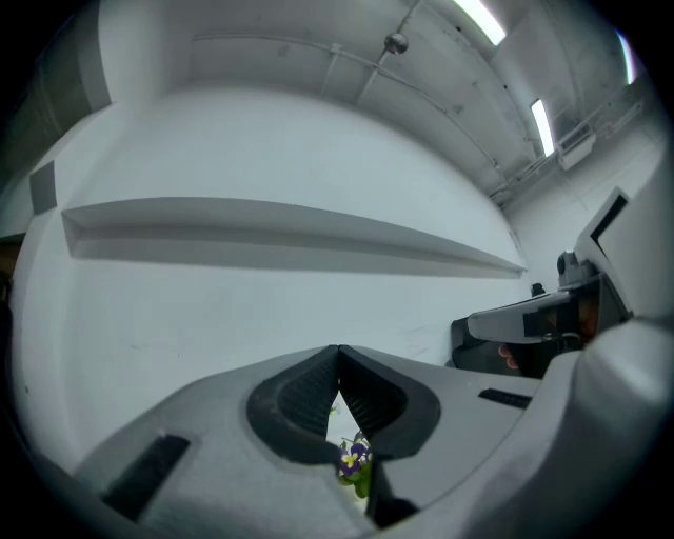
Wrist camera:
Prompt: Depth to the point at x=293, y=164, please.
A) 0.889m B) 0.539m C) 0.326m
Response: B)

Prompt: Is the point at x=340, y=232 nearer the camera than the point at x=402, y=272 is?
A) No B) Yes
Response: B)

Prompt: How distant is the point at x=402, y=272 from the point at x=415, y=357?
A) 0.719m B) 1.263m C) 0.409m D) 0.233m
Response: C)

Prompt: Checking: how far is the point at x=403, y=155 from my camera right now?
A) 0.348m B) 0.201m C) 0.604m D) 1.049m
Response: D)

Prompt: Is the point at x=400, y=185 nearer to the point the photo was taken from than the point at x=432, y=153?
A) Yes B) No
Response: A)

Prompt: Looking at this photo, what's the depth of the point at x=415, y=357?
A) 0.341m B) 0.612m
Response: B)

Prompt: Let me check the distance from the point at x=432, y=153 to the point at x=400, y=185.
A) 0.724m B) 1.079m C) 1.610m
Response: C)

